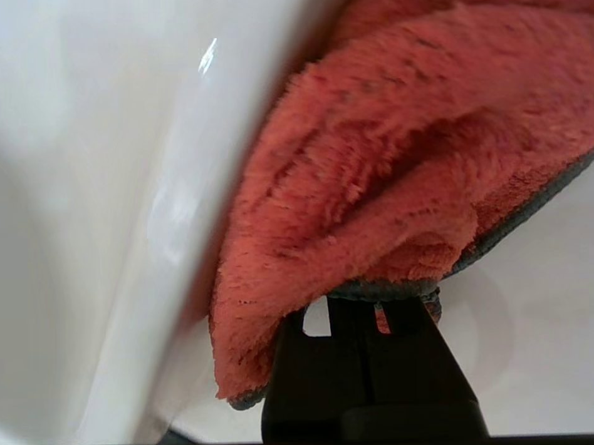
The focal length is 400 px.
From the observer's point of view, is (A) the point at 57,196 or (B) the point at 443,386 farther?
(A) the point at 57,196

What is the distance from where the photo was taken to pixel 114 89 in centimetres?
16.9

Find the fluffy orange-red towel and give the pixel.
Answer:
(408,155)

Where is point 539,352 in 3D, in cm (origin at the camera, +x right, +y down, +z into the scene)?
(7.9, 4.2, 12.8)

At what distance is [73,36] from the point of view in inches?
6.59

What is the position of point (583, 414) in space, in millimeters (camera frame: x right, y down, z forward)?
(96, 64, 131)

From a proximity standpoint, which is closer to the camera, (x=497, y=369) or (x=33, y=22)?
(x=497, y=369)

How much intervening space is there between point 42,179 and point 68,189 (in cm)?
1.6

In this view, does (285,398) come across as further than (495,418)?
No

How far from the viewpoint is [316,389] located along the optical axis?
72 mm

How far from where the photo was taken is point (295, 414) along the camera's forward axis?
0.223 ft

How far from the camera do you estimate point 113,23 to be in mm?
156

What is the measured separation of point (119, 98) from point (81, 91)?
0.067 ft

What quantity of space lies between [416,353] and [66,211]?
0.593 feet

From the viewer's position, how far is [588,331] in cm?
12.0

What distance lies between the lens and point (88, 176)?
187mm

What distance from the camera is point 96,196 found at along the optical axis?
0.619ft

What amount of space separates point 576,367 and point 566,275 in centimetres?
3.4
